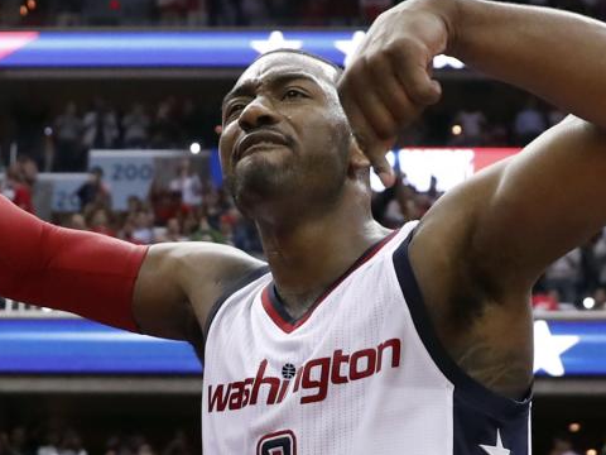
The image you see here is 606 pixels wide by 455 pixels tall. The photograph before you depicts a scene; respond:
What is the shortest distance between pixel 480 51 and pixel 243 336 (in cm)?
92

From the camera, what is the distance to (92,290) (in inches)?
139

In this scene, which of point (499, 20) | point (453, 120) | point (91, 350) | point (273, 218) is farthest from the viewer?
point (453, 120)

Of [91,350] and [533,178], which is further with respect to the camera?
[91,350]

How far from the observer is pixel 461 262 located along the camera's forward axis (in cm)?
277

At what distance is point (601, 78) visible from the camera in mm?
2423

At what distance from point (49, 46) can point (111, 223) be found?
4.73 meters

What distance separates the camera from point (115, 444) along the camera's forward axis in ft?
54.9

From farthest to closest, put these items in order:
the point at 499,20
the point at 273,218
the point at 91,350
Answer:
the point at 91,350, the point at 273,218, the point at 499,20

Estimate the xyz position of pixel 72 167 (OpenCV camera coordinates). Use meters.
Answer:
(-2.84, -0.74, 20.33)

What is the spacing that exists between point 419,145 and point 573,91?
61.4 ft

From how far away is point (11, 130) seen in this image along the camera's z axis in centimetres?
2321

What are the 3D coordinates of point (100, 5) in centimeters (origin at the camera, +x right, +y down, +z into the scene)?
(-284, -310, 2322)

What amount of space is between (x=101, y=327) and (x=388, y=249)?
14879 millimetres

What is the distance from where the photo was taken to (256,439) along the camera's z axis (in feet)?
9.56

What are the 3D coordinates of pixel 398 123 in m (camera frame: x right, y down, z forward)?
(0.13, -0.14, 2.24)

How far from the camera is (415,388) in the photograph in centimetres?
275

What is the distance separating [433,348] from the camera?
9.03ft

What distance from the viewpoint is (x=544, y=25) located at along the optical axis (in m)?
2.44

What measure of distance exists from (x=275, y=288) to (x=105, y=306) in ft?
1.71

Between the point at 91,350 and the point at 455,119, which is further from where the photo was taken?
the point at 455,119

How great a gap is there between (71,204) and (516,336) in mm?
16457

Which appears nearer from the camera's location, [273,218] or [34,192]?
[273,218]
